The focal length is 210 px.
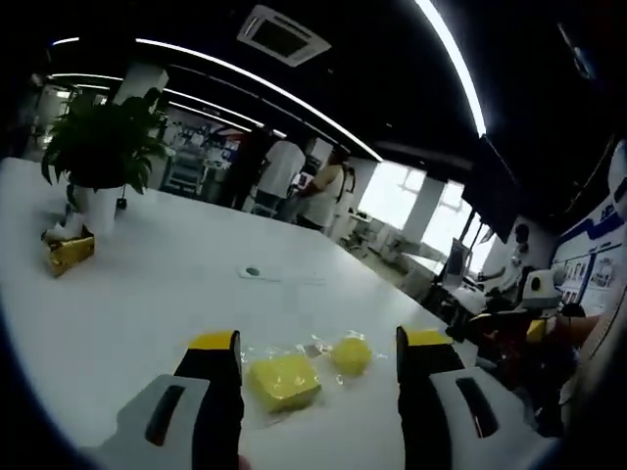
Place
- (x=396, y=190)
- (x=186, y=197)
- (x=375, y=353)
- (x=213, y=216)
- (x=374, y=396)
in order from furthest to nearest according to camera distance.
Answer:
(x=396, y=190) > (x=186, y=197) > (x=213, y=216) > (x=375, y=353) > (x=374, y=396)

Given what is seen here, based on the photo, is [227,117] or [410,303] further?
[227,117]

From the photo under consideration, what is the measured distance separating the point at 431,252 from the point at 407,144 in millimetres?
2576

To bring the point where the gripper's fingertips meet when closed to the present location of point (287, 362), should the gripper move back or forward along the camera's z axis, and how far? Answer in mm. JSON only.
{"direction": "forward", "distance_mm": 135}

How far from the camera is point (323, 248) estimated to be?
3.538ft

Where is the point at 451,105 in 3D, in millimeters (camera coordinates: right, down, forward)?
(1853, -1795, 2004)

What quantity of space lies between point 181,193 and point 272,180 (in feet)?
4.869

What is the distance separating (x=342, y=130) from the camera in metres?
4.548

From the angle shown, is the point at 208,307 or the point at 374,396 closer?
the point at 374,396

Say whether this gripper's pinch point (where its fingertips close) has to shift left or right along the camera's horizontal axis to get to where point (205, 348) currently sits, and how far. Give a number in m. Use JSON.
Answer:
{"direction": "left", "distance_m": 0.052}

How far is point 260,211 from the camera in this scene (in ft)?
8.480

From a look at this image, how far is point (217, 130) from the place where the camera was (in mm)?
5014

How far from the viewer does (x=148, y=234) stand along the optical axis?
1.426 ft

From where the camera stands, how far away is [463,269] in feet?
3.343

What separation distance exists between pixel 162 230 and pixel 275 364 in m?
0.516

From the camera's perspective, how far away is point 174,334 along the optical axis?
0.789 feet

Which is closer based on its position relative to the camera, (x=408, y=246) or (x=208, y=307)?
(x=208, y=307)

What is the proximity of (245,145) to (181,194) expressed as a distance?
1216 millimetres

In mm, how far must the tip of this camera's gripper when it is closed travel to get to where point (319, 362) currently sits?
279

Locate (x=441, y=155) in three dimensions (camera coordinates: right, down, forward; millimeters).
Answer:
(2650, -1702, 3628)

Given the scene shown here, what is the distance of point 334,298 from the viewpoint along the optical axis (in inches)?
23.86

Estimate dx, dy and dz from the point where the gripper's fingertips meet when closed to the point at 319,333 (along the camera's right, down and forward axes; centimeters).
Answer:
(0.8, 16.5, 29.4)

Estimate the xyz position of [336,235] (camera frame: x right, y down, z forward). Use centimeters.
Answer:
(42.9, 1.5, 464.3)

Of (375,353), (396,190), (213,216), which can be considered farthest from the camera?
(396,190)

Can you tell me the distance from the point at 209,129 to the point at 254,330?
6.319 metres

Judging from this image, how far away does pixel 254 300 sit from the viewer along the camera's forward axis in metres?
0.434

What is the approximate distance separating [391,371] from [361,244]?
15.347 ft
